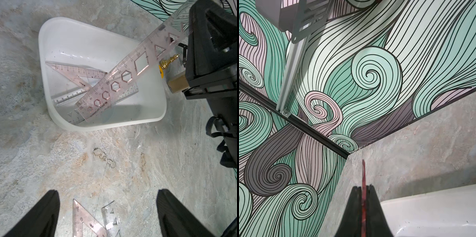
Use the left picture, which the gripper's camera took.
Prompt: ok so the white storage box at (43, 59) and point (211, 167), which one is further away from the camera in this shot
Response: Point (211, 167), I'd say.

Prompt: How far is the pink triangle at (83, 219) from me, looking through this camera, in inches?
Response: 8.2 inches, roughly.

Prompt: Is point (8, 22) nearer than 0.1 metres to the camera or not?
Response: no

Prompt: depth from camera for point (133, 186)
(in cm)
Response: 28.2 centimetres.

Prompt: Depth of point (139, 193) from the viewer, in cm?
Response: Maybe 28.8 centimetres.

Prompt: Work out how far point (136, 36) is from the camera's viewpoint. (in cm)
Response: Somewhere near 39.9 centimetres.

